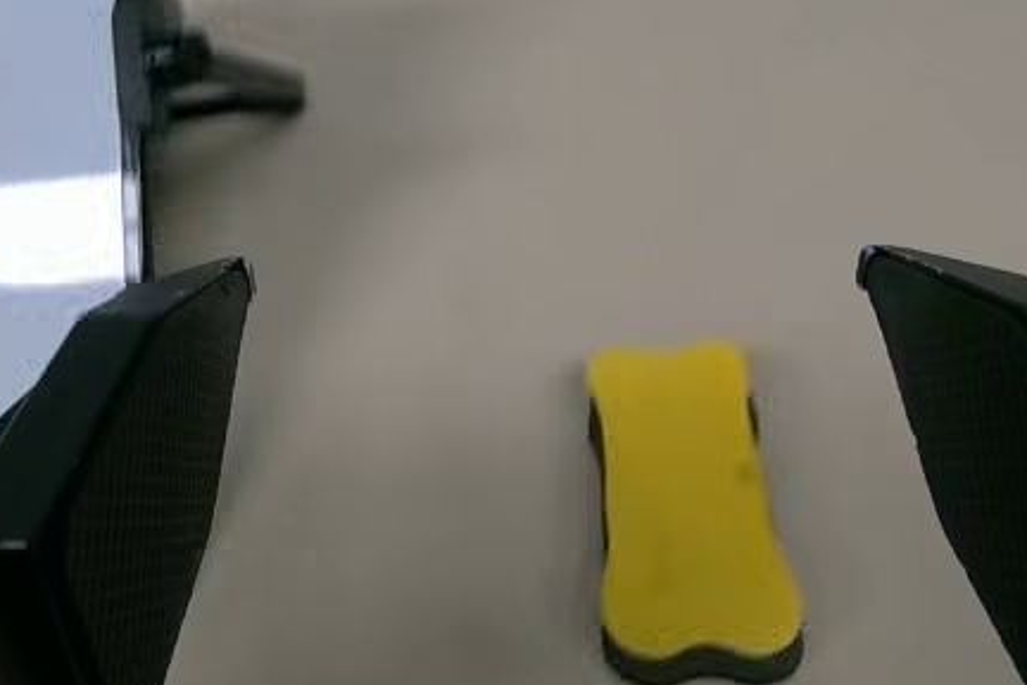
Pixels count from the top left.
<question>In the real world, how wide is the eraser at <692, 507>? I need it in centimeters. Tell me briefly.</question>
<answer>To grasp the eraser at <692, 507>, the gripper must open about 3.4 centimeters.</answer>
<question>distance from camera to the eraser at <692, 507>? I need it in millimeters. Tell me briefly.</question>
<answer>The distance from the camera to the eraser at <692, 507> is 190 millimeters.</answer>
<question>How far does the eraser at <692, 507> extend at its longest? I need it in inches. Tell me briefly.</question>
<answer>A ruler laid along the eraser at <692, 507> would read about 2.6 inches.</answer>
